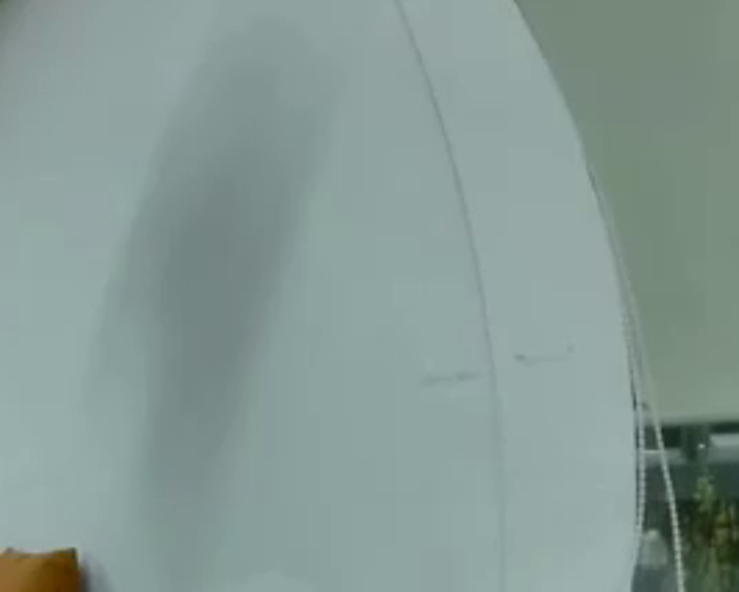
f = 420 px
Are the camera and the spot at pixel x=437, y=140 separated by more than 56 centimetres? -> no
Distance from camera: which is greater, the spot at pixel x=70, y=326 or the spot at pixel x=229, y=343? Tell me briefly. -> The spot at pixel x=70, y=326 is deeper.
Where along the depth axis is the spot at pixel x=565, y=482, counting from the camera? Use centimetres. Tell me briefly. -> 27.2 centimetres, roughly.
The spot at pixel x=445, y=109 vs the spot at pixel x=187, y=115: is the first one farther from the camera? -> no
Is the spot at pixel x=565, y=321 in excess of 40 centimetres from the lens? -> no
